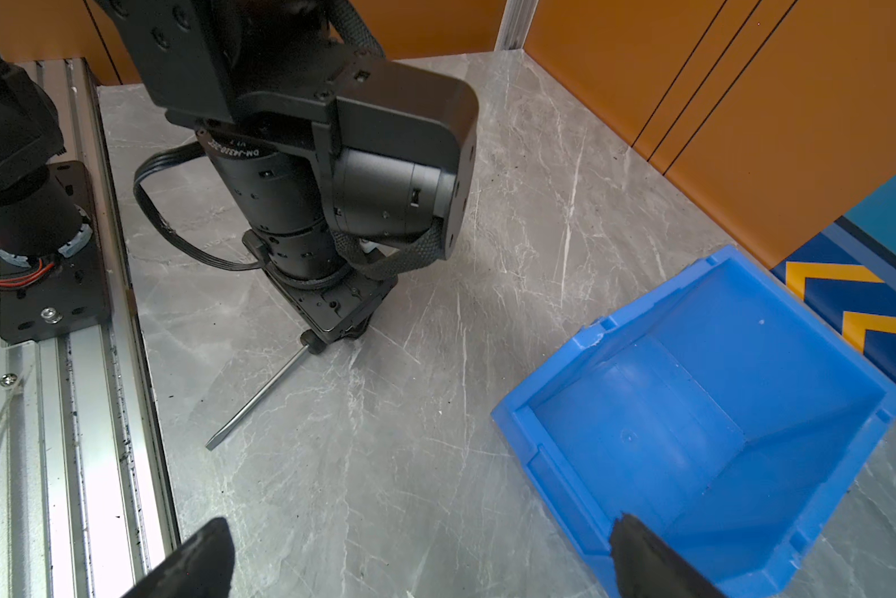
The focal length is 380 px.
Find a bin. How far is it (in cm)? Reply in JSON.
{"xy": [685, 413], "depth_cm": 36.0}
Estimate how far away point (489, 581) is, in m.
0.264
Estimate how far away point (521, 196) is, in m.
0.504
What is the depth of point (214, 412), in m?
0.294
